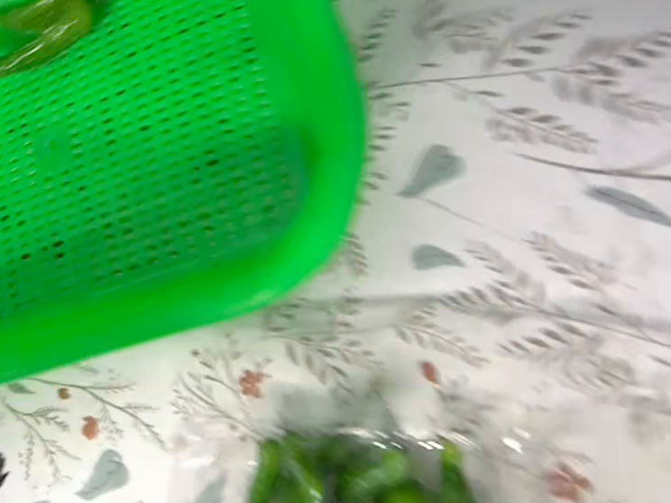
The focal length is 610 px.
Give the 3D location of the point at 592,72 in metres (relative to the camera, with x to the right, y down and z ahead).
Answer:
(0.113, -0.079, 0.309)

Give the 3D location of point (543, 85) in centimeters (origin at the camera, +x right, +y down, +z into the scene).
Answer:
(9.4, -7.5, 31.1)

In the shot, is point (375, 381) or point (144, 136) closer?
point (375, 381)

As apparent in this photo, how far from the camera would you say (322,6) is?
0.230 metres

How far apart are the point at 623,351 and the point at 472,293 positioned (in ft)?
0.199

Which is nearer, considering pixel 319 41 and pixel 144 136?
pixel 319 41

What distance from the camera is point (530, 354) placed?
0.975ft

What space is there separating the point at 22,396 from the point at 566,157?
31.2 centimetres

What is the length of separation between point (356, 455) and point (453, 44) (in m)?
0.194

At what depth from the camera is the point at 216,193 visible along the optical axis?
0.329 m

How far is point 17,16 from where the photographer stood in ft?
1.145

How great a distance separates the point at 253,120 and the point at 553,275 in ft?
0.528

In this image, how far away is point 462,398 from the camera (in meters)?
0.299

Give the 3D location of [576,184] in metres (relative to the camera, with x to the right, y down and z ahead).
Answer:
(0.103, -0.030, 0.303)

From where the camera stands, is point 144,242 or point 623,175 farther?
point 144,242

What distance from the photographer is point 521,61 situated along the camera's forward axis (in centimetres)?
31.4

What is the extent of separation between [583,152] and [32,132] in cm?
30.7

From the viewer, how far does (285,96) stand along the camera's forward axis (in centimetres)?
33.0

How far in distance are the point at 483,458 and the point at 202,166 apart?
19.0 cm

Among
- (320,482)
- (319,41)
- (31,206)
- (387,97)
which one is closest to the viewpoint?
(319,41)

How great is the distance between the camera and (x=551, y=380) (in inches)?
11.61

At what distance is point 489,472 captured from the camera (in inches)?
11.57

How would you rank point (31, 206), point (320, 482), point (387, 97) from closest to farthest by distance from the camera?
point (320, 482), point (387, 97), point (31, 206)
